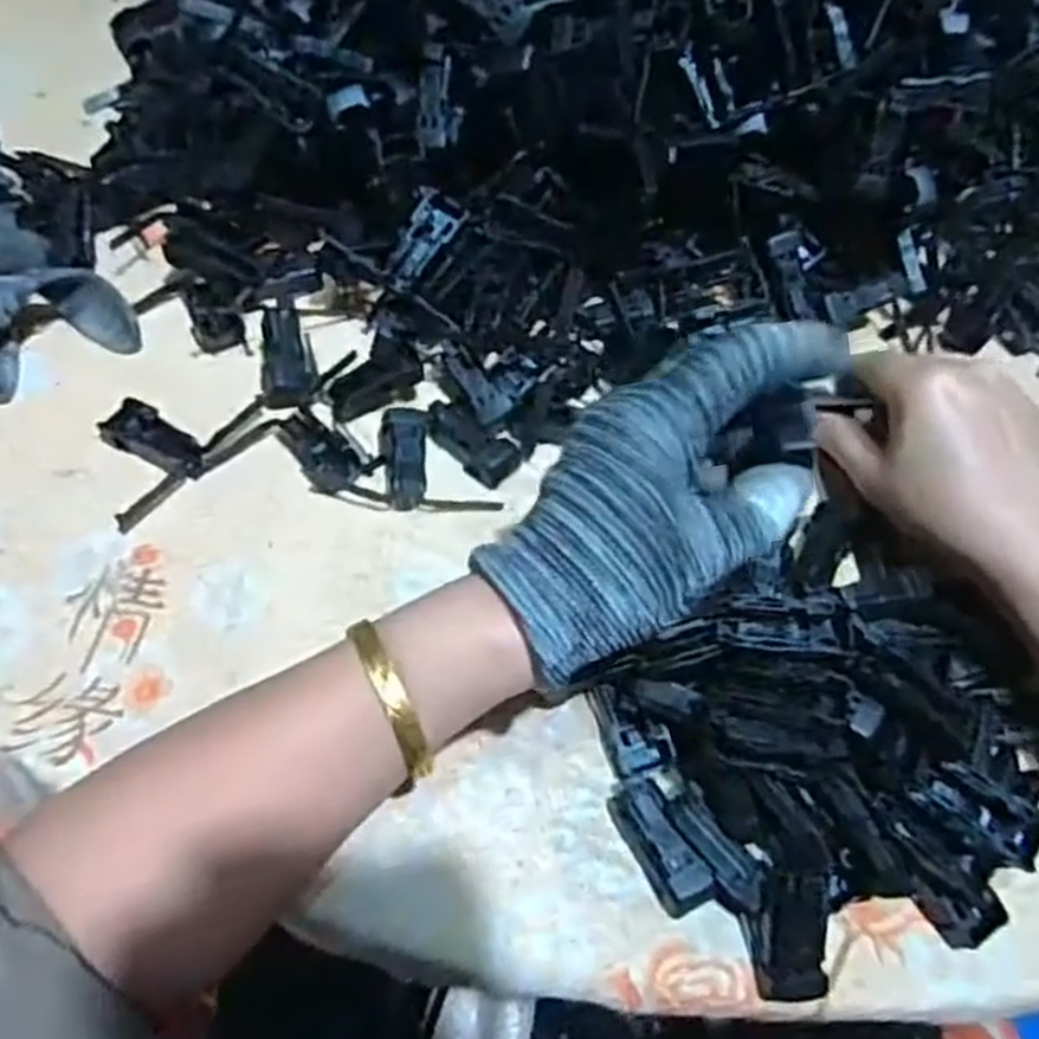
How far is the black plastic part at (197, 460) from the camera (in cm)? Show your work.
Endpoints: (119, 531), (281, 419)
Actual size ≈ 8.6 cm
Apparent size = √((281 - 119)² + (531 - 419)²) = 197 px
Focal length ≈ 920 px
Depth = focal length × actual size / apparent size = 920 × 8.6 / 197 = 40.2 cm
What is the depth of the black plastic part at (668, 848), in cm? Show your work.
Endpoints: (623, 782), (697, 907)
Actual size ≈ 5.2 cm
Apparent size = √((697 - 623)² + (907 - 782)²) = 145 px
Depth = focal length × actual size / apparent size = 920 × 5.2 / 145 = 33.0 cm
